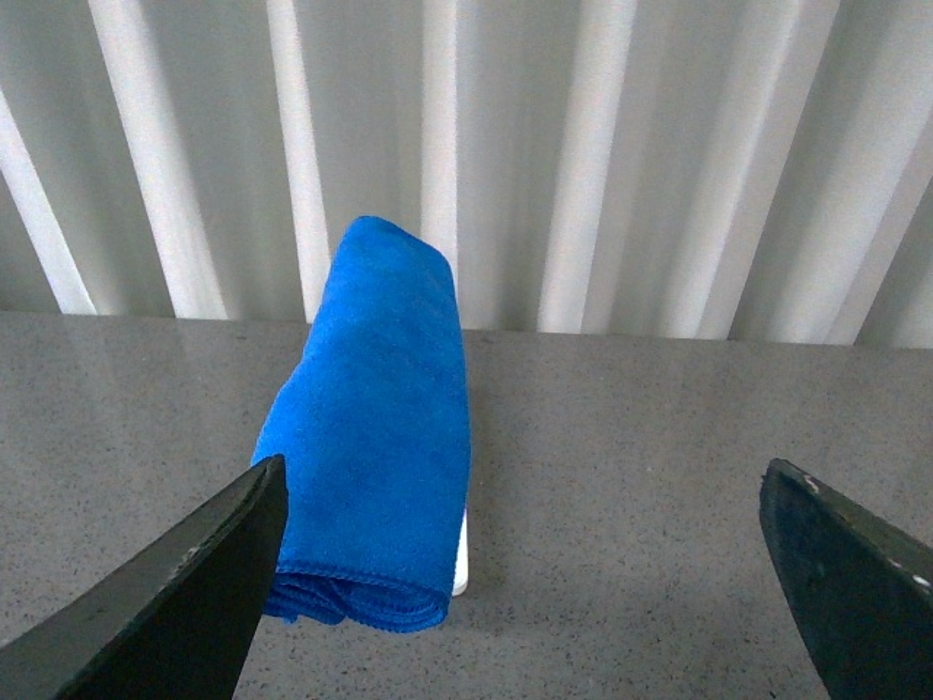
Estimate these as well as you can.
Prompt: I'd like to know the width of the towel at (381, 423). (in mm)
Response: 116 mm.

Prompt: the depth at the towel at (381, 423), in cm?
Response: 31.3 cm.

